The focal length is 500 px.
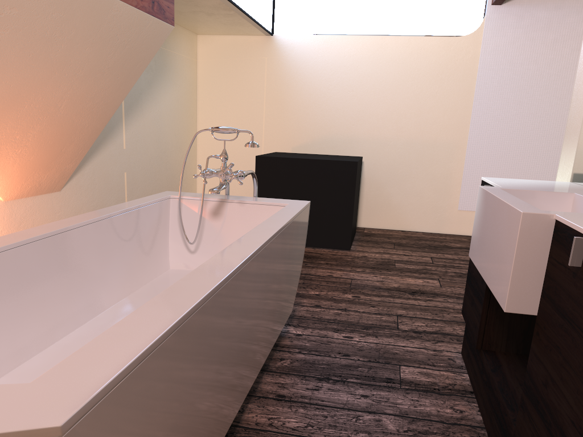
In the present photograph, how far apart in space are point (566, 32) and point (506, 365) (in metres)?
4.06

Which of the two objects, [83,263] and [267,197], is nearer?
[83,263]

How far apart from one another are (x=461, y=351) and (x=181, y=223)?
1494mm

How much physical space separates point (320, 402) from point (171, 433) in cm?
102

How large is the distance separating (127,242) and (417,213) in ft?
12.1

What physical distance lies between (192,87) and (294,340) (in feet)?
11.9

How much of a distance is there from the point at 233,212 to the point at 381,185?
301 cm

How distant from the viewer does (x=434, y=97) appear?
16.4 feet

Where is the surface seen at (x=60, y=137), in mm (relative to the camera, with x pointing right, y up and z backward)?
(-1273, 554, -2776)

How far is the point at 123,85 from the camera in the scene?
9.58 ft

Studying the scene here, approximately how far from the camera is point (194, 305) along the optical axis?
107 cm

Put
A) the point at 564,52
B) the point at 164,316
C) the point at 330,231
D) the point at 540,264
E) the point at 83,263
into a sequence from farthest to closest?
the point at 564,52, the point at 330,231, the point at 83,263, the point at 540,264, the point at 164,316

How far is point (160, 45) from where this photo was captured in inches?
116

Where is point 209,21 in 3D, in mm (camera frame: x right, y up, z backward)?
(-742, 1976, -4584)

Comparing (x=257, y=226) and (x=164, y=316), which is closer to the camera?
(x=164, y=316)

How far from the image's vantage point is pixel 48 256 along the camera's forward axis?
5.47ft

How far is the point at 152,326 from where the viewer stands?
948mm

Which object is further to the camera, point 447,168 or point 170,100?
point 447,168

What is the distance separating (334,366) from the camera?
225cm

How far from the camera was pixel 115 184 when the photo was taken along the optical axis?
3937 mm

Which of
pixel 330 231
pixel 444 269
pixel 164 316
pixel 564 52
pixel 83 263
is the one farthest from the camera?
pixel 564 52

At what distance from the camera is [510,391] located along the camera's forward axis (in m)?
1.69

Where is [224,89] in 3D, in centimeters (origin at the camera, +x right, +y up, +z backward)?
(-71, 159, -537)
